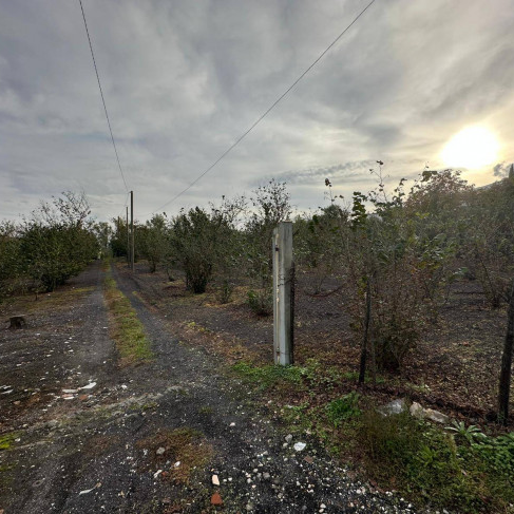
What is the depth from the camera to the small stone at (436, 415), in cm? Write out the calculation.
Edge pixels: (424, 412), (449, 420)
Physical size across the view: about 25.2 cm
Apparent size = sqrt((449 - 424)^2 + (420 - 412)^2) = 26 px
Focal length: about 270 px
Depth = focal length * physical size / apparent size = 270 * 25.2 / 26 = 261.7 cm
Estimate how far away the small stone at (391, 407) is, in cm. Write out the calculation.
Edge pixels: (379, 412), (406, 403)
Physical size across the view: about 27.2 cm
Apparent size = sqrt((406 - 379)^2 + (412 - 403)^2) = 28 px
Depth = focal length * physical size / apparent size = 270 * 27.2 / 28 = 262.3 cm
